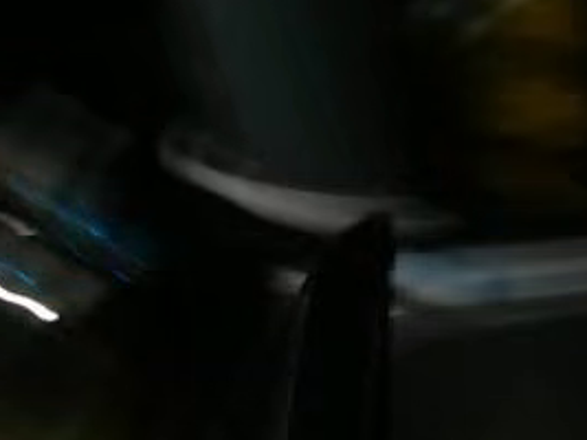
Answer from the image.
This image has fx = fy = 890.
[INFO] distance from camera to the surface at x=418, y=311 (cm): 43.8
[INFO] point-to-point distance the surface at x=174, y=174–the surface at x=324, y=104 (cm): 8.3
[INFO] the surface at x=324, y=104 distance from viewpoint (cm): 44.9
